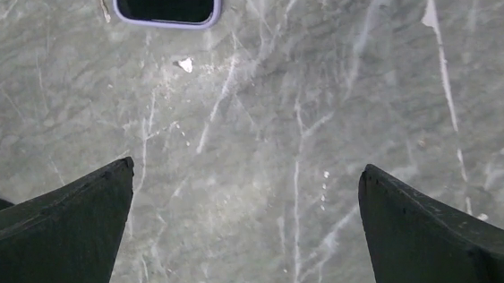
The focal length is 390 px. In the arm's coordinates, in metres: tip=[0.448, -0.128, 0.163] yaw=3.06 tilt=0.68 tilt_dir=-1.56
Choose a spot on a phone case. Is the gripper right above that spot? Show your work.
Phone case: at (210, 21)
Going straight down, the gripper lands at: (268, 108)
Offset right in the image ≈ -0.040 m
Offset up in the image ≈ 0.062 m
Image right, in the arm's axes = (cos(yaw), sin(yaw)) = (cos(3.06), sin(3.06)) = (-0.997, 0.082)
Image up, in the arm's axes = (-sin(yaw), cos(yaw)) = (-0.082, -0.997)
Move = offset right * image right + offset up * image up = -0.040 * (-0.997, 0.082) + 0.062 * (-0.082, -0.997) = (0.035, -0.065) m
Target = tip + move = (0.448, -0.128) + (0.035, -0.065) = (0.483, -0.193) m
Length of the move = sqrt(0.035^2 + (-0.065)^2) = 0.074 m
Lined up (within 0.02 m)? 0.074 >= 0.02, so no
